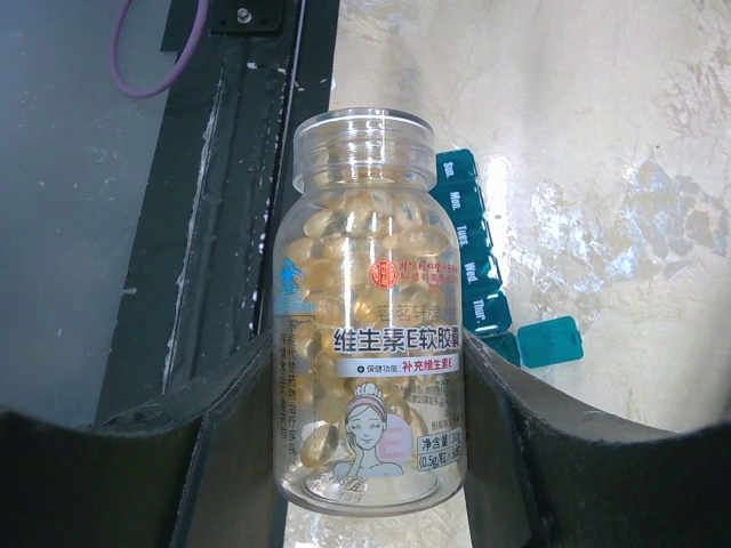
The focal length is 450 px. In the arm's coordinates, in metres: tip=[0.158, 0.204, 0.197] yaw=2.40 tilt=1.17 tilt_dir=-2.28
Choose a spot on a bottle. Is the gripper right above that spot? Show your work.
Bottle: at (369, 388)
Where the gripper would land: (370, 334)
Error right in the image ~ 0.004 m
Error up in the image ~ -0.021 m
Image right, in the arm's axes = (cos(yaw), sin(yaw)) = (cos(2.40), sin(2.40)) = (-0.737, 0.675)
Image up, in the arm's axes = (-sin(yaw), cos(yaw)) = (-0.675, -0.737)
Move = error right * image right + error up * image up = 0.004 * (-0.737, 0.675) + (-0.021) * (-0.675, -0.737) = (0.011, 0.018) m
Goal = tip + move = (0.158, 0.204) + (0.011, 0.018) = (0.169, 0.222) m
Length of the move = sqrt(0.011**2 + 0.018**2) = 0.021 m
Lined up (within 0.02 m)? 0.021 >= 0.02, so no
